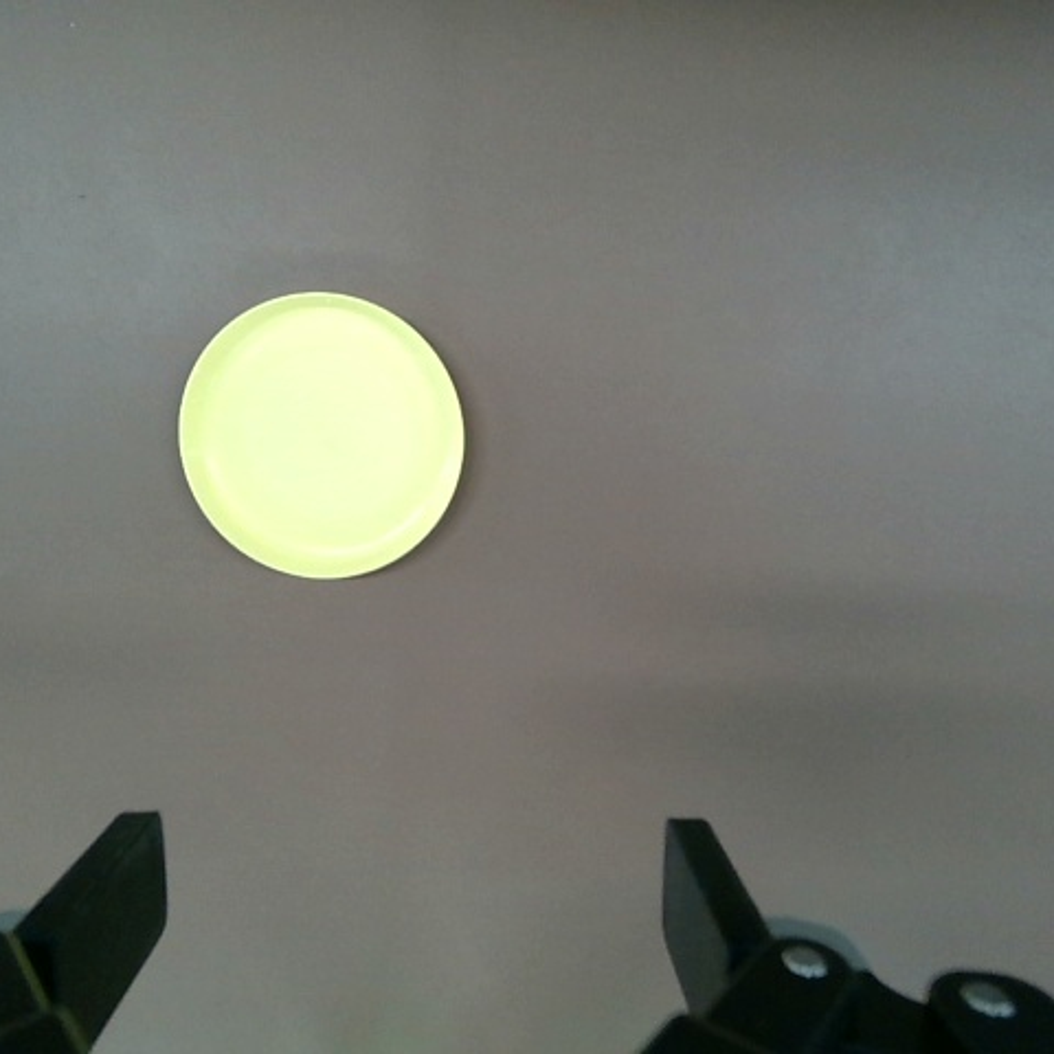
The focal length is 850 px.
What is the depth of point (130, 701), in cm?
59.8
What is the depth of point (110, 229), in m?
0.543
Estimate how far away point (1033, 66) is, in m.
0.521
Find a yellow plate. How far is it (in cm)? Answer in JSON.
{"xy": [321, 429], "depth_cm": 56.2}
